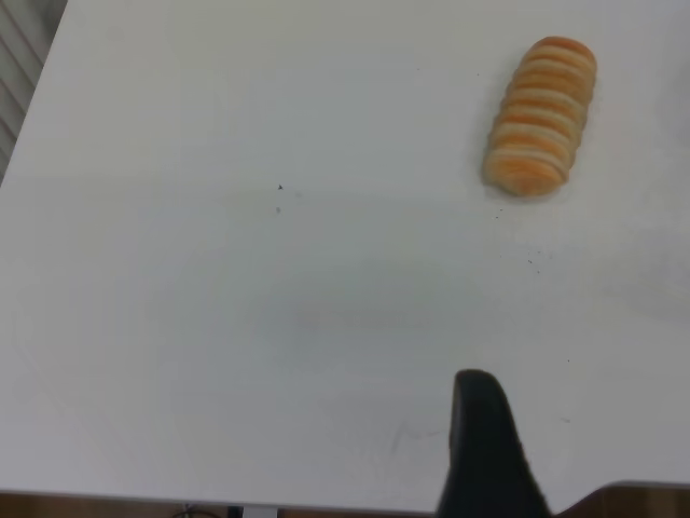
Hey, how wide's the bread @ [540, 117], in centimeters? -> 6.5 cm
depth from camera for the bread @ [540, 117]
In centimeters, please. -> 49.6 cm
